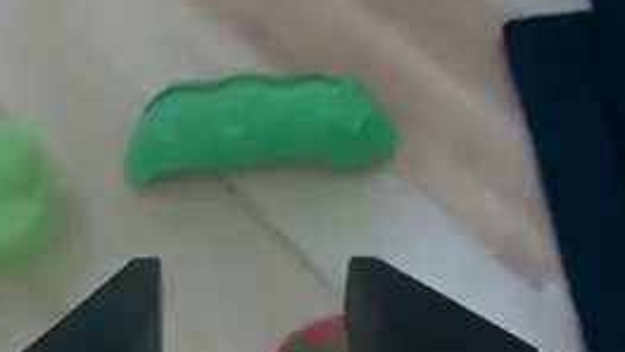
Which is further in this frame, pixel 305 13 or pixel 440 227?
pixel 305 13

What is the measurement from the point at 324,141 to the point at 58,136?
0.343 feet

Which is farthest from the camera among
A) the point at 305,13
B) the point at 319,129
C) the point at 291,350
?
the point at 305,13

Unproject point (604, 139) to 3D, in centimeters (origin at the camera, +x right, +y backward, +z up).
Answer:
(9.6, -27.7, 1.3)

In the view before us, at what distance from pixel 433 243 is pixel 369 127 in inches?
1.72

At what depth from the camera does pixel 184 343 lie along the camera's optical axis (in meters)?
0.25

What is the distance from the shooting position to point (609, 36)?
0.28 meters

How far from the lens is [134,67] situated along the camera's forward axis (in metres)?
0.30

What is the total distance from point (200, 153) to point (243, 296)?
1.97 inches

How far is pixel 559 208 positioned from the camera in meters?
0.27

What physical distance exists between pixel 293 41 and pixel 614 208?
0.13m

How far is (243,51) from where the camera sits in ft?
1.00

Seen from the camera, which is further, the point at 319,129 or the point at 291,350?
the point at 319,129

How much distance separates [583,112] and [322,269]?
0.10m

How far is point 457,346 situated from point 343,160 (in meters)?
0.19

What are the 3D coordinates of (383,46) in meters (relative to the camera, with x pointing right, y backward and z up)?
(0.026, -0.305, 0.050)

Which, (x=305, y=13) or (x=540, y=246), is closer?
(x=540, y=246)

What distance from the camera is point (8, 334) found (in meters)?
0.25

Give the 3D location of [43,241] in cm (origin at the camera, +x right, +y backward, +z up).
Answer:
(-9.2, -25.5, -2.2)

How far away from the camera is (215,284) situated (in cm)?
26.0

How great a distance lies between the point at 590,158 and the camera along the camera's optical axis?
0.901 feet

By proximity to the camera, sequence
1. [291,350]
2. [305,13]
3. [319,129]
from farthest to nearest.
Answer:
[305,13]
[319,129]
[291,350]

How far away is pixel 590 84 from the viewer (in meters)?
0.28
